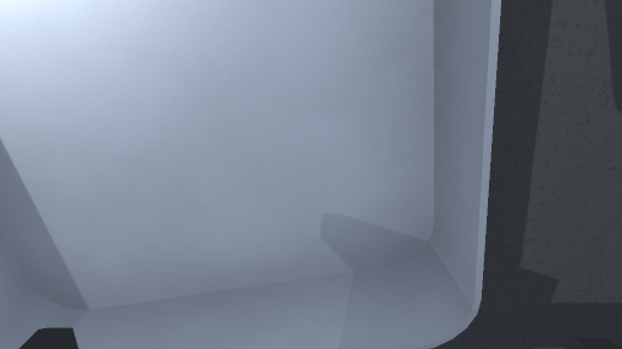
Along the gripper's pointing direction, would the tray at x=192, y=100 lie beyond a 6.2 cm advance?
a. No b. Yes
b
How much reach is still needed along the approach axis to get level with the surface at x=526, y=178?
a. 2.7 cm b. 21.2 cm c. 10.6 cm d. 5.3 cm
c
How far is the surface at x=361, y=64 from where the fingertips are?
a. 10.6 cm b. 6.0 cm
a
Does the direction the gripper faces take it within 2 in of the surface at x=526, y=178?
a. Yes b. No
b
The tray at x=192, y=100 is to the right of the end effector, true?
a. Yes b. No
b
